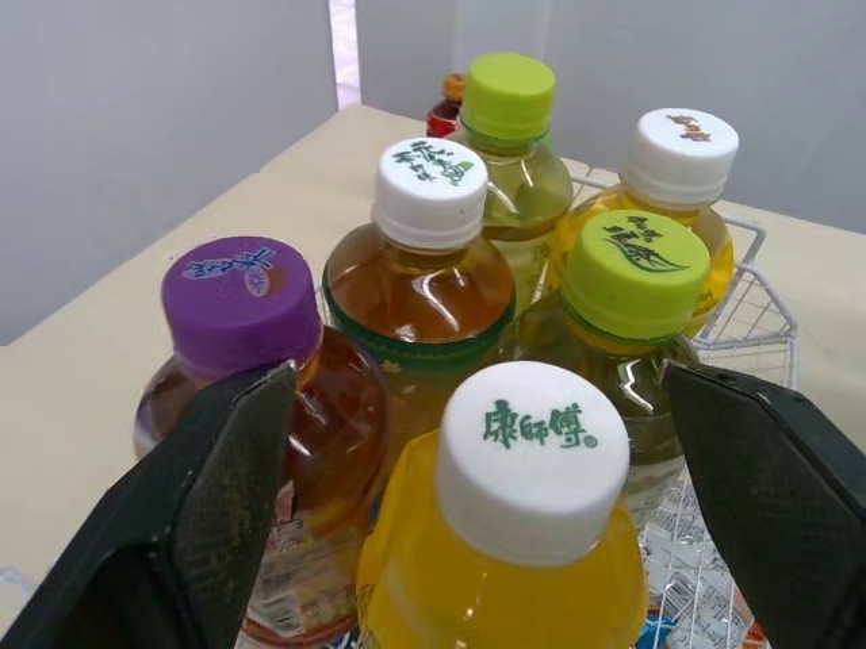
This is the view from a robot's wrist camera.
If a robot misplaced the white cap seen at column 528, row 500 onto the small yellow bottle seen at column 678, row 162's location, which direction in the image fixes it, left or right?
left
Which sideways nudge to the small yellow bottle seen at column 678, row 162 is the risky one with the white cap seen at column 528, row 500 nearby, left or right from the camera's view?
left
To centre the green-capped bottle seen at column 617, row 314 in a zoomed-in view, which direction should the view window pan, left or right?
right
Which direction, right or left, would a camera pan that heads toward the green-capped bottle seen at column 617, row 314?
right
For which would a laser rangefinder at the camera measure a shorter light flight time: the white cap seen at column 528, row 500 or the green-capped bottle seen at column 617, row 314?
the white cap
Is the claim 'the white cap seen at column 528, row 500 is nearer the camera than the small yellow bottle seen at column 678, row 162' false?
no
